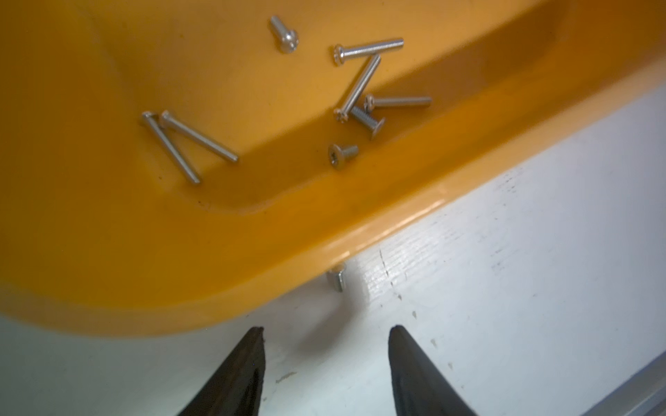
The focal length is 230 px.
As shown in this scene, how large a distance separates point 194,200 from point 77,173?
1.42 inches

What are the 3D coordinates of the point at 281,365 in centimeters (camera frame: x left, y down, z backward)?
(2.3, 7.3, -11.3)

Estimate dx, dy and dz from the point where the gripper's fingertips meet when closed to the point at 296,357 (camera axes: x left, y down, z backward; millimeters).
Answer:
(16, 19, -18)

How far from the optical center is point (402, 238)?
0.385 ft

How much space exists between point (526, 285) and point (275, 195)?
0.468ft

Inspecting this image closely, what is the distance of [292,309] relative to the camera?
0.368 feet

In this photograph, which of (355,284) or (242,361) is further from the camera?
(355,284)

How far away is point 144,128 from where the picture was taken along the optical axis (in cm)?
9.7

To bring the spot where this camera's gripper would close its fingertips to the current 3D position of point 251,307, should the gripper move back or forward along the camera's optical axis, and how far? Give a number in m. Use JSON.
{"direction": "back", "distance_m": 0.050}

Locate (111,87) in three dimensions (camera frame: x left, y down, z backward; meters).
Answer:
(0.088, -0.044, -0.094)

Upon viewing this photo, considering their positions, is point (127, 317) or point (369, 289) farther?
point (369, 289)

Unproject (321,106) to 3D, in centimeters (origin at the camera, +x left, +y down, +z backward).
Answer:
(0.4, -4.2, -10.7)

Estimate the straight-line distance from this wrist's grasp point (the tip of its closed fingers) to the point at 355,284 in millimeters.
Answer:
28

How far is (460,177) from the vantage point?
4.8 centimetres

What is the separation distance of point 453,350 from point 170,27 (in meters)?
0.197

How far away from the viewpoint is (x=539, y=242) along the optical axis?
12.8cm

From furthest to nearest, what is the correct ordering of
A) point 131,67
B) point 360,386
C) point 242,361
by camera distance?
point 360,386 > point 131,67 > point 242,361

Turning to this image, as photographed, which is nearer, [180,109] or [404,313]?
[180,109]

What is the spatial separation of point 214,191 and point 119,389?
94 millimetres

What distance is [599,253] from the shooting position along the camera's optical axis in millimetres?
134

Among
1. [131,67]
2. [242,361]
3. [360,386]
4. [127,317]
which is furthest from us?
[360,386]

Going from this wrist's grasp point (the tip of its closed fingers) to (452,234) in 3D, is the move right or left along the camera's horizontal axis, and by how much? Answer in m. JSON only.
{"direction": "right", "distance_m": 0.064}

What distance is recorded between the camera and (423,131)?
11.1cm

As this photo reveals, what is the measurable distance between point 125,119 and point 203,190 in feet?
0.129

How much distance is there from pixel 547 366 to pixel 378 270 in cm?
11.6

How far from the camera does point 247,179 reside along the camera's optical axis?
0.341 ft

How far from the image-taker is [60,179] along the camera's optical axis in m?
0.064
